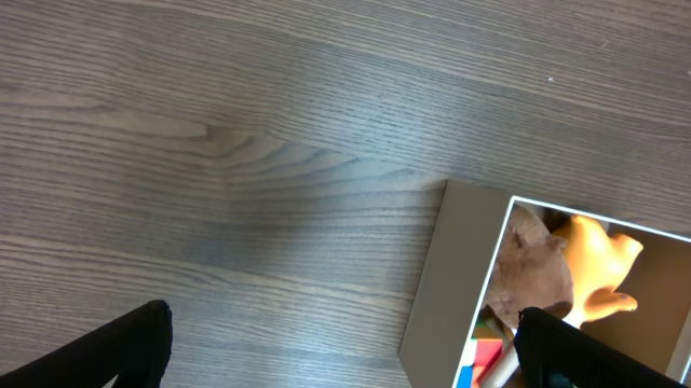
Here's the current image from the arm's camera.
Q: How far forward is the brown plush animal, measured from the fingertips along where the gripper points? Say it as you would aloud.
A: twelve centimetres
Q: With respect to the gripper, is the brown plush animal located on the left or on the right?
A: right
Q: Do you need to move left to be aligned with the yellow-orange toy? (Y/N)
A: N
